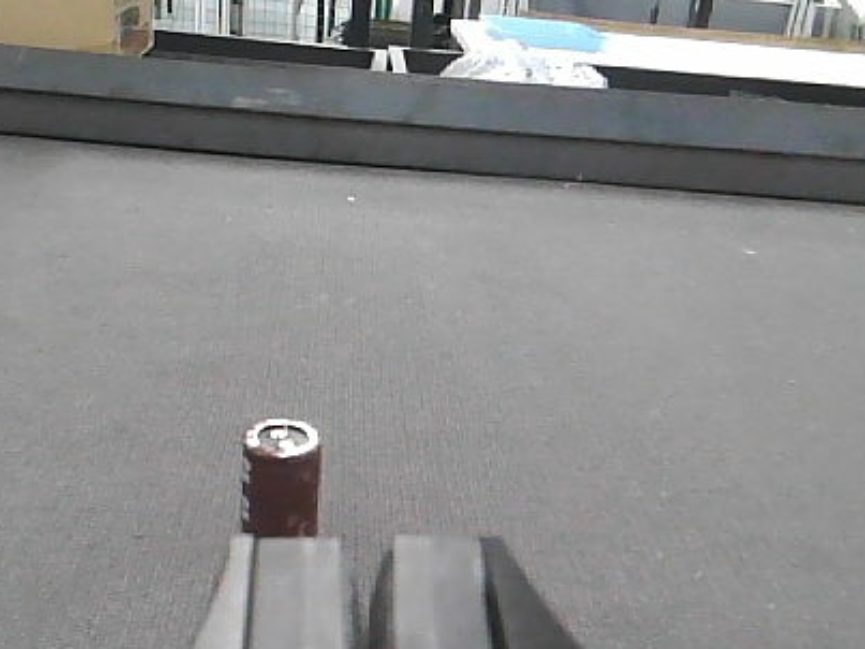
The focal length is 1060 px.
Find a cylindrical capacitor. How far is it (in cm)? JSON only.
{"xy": [282, 452], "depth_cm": 39.0}
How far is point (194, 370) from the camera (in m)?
0.540
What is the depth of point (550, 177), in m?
0.941
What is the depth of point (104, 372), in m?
0.529
